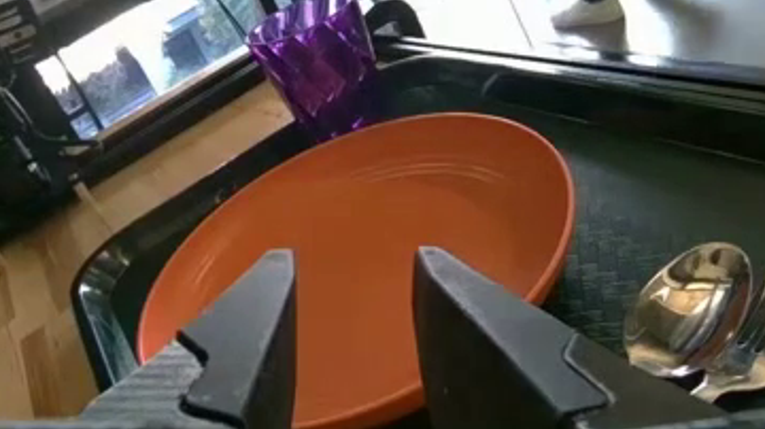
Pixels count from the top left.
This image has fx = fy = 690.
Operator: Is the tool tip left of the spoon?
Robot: Yes.
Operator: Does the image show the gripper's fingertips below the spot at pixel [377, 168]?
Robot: Yes.
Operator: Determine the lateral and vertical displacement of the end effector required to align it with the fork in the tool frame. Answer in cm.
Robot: Right by 16.1 centimeters, down by 10.3 centimeters.
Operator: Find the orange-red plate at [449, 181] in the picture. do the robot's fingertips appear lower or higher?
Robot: Lower.
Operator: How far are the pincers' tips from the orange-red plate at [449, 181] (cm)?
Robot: 33.1 centimeters.
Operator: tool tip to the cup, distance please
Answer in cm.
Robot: 40.1 centimeters.
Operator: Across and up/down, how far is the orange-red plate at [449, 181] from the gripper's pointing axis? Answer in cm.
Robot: Right by 8.5 centimeters, down by 10.8 centimeters.
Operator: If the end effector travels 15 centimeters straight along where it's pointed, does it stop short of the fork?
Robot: No.
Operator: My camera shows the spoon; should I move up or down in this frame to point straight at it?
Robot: Down.
